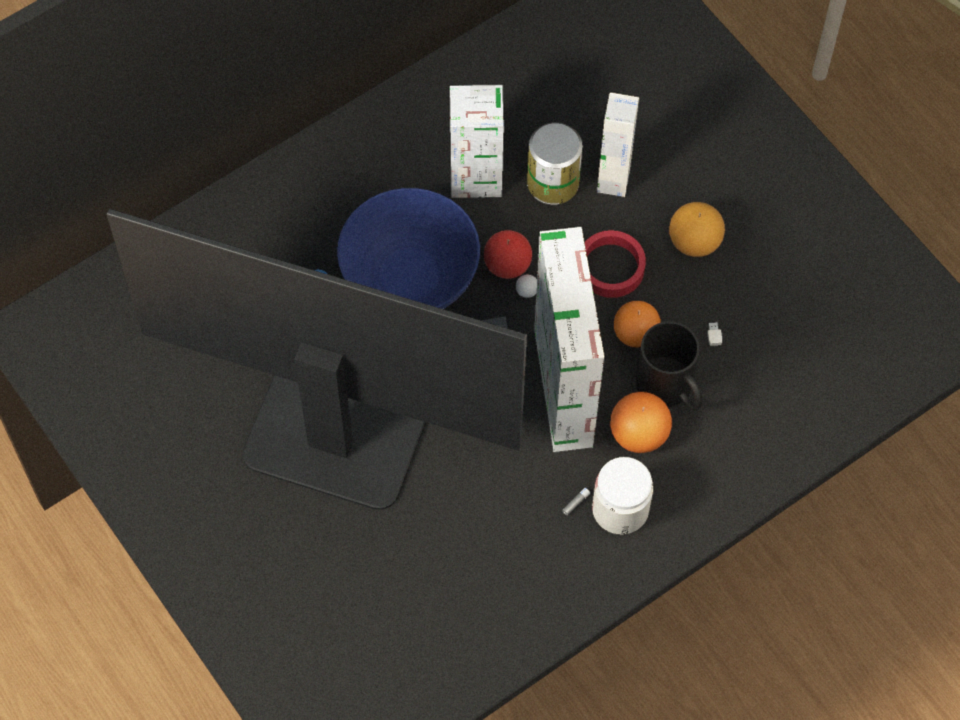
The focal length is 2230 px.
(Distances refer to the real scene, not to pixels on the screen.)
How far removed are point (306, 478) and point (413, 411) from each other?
0.22 metres

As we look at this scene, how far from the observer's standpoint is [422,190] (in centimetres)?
310.4

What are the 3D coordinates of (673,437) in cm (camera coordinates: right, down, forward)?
(26.3, 10.5, 302.5)

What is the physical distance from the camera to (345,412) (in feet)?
9.49

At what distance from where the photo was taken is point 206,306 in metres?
2.78

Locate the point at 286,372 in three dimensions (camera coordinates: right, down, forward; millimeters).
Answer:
(-250, 16, 2877)

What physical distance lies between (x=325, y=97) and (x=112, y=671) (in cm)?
104.8

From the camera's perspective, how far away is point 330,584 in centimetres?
293.1

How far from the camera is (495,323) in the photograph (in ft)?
10.07

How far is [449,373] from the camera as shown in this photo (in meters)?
2.71

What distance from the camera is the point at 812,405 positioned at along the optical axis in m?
3.05

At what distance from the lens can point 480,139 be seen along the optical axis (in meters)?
3.04

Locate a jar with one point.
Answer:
(622, 495)

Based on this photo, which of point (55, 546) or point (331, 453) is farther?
point (55, 546)

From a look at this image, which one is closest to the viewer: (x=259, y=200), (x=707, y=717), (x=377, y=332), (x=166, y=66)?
(x=377, y=332)

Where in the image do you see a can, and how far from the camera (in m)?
[554,163], 3.084 m

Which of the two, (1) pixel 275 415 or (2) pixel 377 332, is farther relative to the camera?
(1) pixel 275 415

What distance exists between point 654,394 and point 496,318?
9.63 inches

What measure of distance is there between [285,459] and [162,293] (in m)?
0.33
